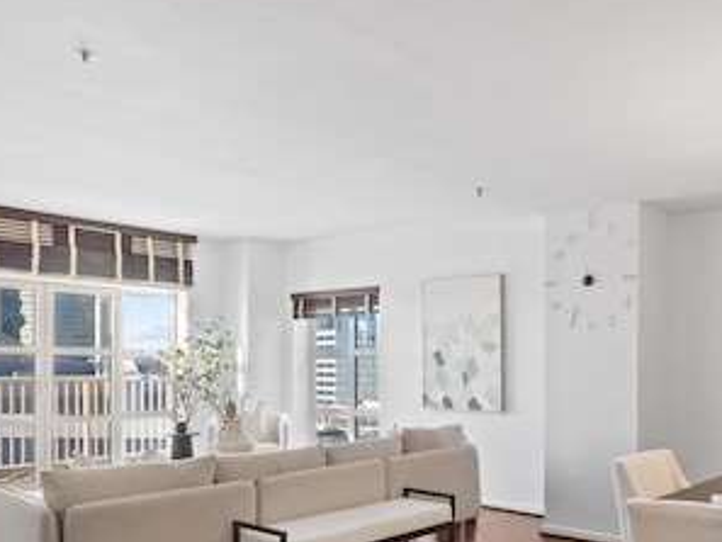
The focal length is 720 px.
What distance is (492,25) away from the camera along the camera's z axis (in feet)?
8.55

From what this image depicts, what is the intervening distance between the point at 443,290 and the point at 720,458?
282cm

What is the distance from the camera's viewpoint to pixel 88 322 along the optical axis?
7.31 m

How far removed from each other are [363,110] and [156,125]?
111 cm

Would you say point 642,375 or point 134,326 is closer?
point 642,375

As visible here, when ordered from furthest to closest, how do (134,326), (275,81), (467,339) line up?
(134,326) → (467,339) → (275,81)

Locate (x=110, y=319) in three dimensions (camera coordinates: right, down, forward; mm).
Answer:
(-2361, 515, 7454)

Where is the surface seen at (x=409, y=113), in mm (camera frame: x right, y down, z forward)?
(254, -734, 3567)

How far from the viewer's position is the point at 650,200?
501 centimetres

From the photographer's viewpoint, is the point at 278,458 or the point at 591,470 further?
the point at 591,470

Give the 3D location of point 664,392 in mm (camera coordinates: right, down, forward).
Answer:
(2308, 913, 5145)

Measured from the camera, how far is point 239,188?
561 cm

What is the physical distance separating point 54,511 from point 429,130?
254 centimetres

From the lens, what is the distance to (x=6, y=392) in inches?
264

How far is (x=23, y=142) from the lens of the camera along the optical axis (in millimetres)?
4738

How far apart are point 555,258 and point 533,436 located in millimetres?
1575

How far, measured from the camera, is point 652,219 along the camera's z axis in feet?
17.0

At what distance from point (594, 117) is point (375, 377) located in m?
4.38

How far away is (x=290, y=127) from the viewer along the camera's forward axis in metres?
3.91

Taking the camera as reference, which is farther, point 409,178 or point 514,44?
point 409,178

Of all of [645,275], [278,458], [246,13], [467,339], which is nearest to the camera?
[246,13]

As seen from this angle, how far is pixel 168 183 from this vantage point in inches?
221

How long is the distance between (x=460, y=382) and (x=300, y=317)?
224 cm
